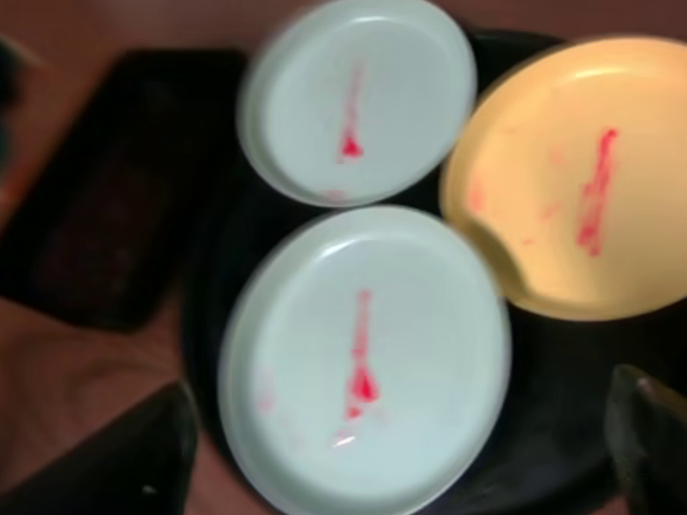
**Question:** After turning this image 90 degrees to the left, is the round black tray at (540, 406) in the bottom or top half?
**Answer:** top

**Question:** Which way should a virtual pan shift the view, right or left, so that the pale yellow plate at (614, 174) drifts toward the centre?
**Answer:** right

**Question:** If this photo were rotated 180 degrees, would the round black tray at (540, 406) end up left of centre?
**Answer:** yes

